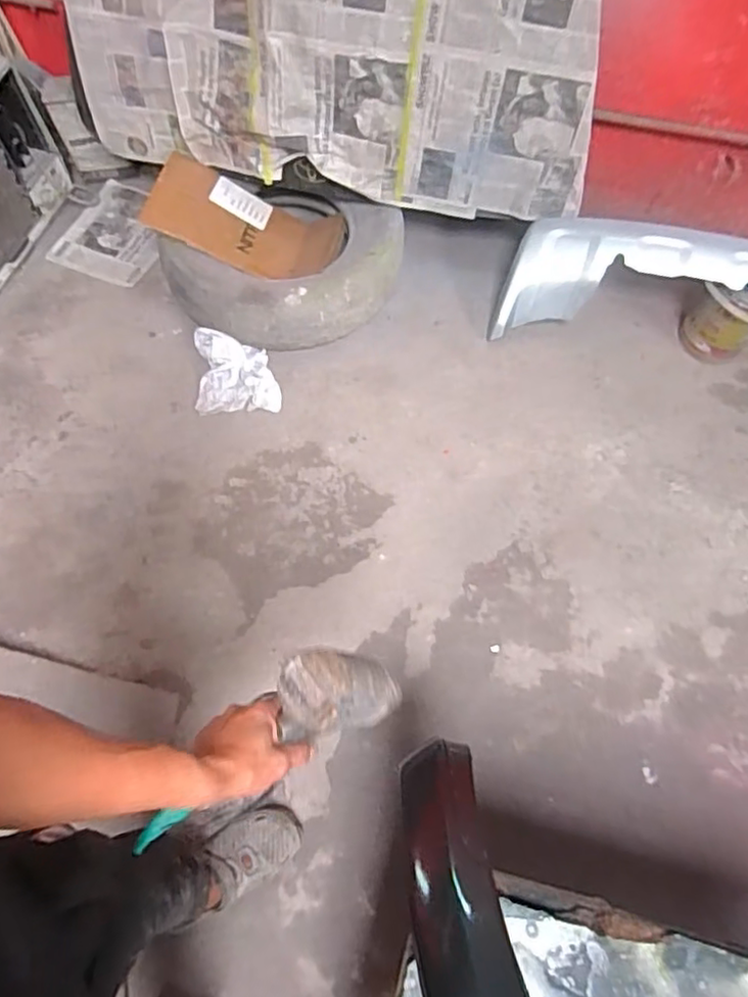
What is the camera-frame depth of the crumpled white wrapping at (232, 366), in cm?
152.8
